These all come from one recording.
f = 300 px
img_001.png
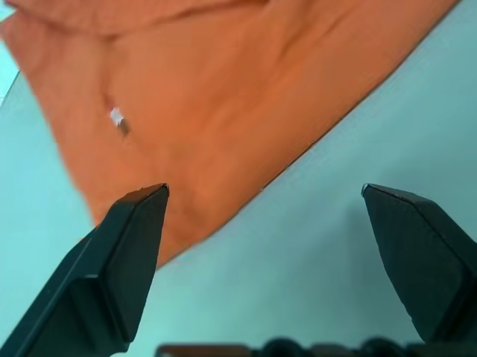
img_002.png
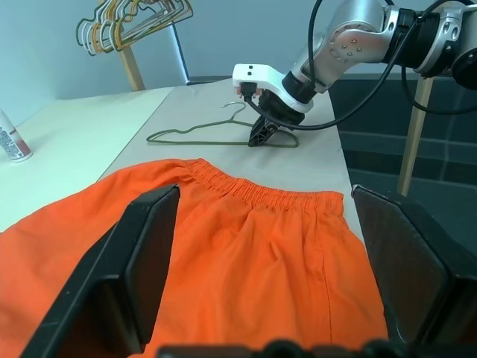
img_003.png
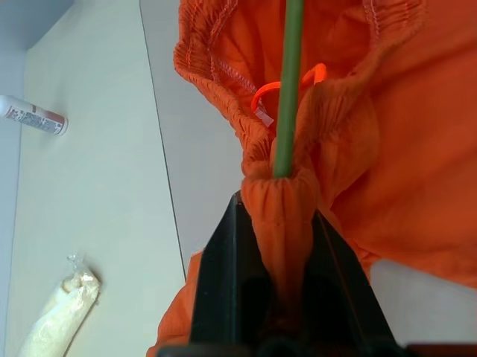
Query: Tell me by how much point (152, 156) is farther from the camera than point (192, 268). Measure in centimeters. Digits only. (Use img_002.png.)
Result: 23.0
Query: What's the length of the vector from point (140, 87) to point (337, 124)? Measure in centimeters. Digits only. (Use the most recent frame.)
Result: 40.5
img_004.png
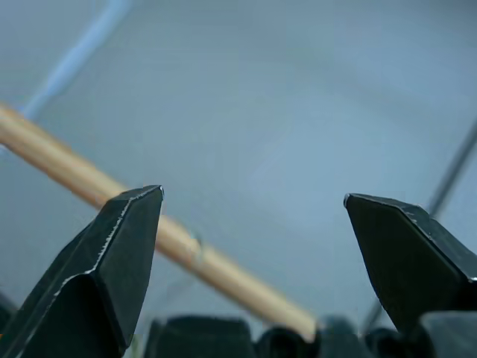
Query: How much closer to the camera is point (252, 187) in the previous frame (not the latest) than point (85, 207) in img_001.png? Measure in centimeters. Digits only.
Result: 12.5
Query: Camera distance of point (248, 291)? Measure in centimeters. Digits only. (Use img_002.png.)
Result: 24.9
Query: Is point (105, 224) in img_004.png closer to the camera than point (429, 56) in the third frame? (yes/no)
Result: Yes
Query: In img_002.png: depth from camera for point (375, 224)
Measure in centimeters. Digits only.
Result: 9.0
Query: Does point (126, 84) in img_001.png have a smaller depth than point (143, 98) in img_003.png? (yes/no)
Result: Yes
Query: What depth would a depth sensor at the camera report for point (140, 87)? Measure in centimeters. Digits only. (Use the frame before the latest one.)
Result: 44.0
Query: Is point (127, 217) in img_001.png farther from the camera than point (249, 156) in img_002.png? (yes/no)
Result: No
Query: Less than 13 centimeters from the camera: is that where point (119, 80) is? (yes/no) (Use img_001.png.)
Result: No
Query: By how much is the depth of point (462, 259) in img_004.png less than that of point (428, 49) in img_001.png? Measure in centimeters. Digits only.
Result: 6.0
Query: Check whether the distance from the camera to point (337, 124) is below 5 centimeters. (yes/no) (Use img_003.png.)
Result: No
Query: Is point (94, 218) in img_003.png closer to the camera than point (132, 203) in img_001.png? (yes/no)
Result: No
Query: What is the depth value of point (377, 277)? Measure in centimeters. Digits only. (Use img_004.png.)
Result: 8.5
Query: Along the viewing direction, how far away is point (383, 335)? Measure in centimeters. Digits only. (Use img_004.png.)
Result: 5.6
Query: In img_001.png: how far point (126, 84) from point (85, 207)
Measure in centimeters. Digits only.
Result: 8.4
